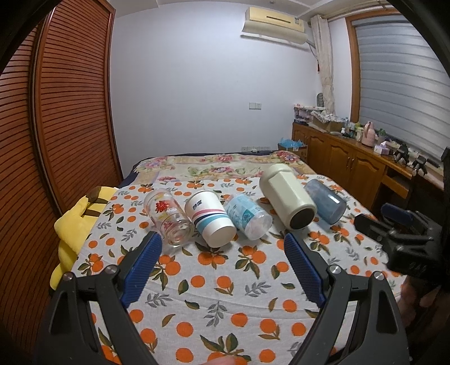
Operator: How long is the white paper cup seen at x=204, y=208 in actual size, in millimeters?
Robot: About 102 mm.
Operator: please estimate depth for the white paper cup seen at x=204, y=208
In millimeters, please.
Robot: About 281 mm.
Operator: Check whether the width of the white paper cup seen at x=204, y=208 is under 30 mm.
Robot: No.
